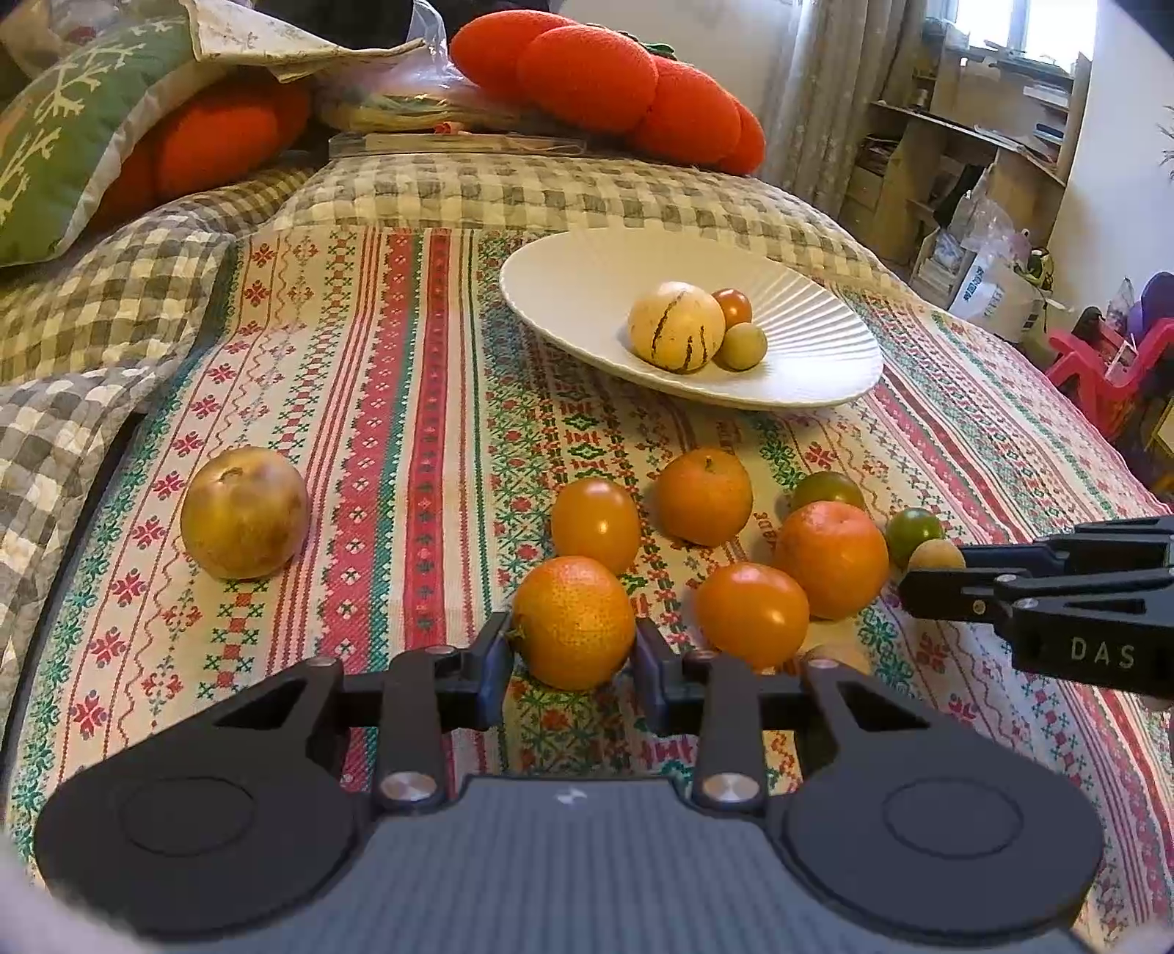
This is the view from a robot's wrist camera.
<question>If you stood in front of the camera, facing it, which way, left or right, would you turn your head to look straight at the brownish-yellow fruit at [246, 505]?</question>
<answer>Right.</answer>
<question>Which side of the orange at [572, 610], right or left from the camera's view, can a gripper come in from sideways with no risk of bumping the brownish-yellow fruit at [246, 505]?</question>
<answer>Right.</answer>
